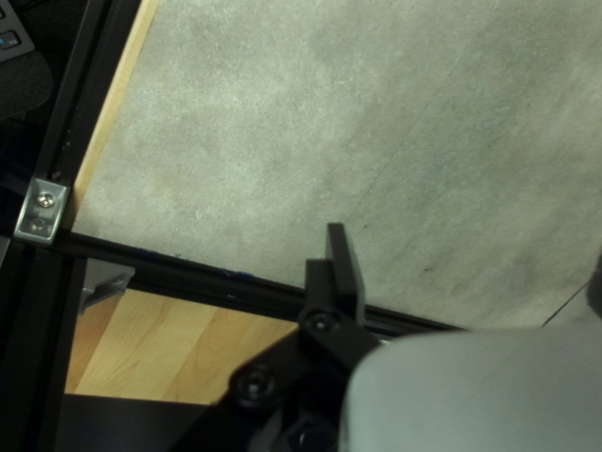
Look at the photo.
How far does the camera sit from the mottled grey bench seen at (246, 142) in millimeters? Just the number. 266
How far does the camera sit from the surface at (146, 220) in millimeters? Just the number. 277
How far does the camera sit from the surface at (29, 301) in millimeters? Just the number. 215
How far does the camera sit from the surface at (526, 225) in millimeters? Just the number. 388
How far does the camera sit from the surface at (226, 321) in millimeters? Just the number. 363
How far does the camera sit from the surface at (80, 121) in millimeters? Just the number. 233
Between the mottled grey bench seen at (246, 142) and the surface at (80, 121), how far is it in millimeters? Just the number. 91
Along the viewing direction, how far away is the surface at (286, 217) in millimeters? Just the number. 309
